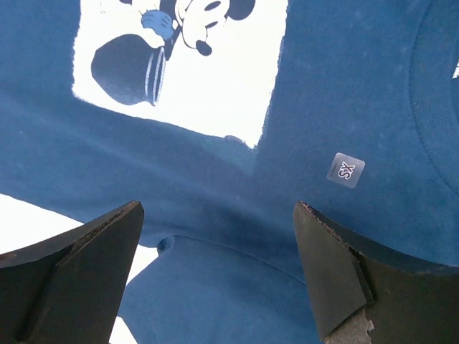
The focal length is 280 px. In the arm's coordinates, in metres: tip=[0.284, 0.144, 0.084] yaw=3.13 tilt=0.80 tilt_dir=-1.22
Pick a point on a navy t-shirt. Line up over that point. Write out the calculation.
Navy t-shirt: pixel (356, 141)
Where the gripper would land: (254, 184)
Error right in the picture: about 0.070 m
Error up in the picture: about 0.034 m
Picture right, in the arm's axes = (cos(yaw), sin(yaw)) = (cos(3.13), sin(3.13)) = (-1.000, 0.012)
Picture up, in the arm's axes = (-sin(yaw), cos(yaw)) = (-0.012, -1.000)
Move = error right * picture right + error up * picture up = 0.070 * (-1.000, 0.012) + 0.034 * (-0.012, -1.000) = (-0.070, -0.033) m
Target = tip + move = (0.284, 0.144) + (-0.070, -0.033) = (0.214, 0.111) m
Distance to move = sqrt((-0.070)^2 + (-0.033)^2) = 0.077 m
Lined up before the move (within 0.02 m)? 0.077 >= 0.02, so no
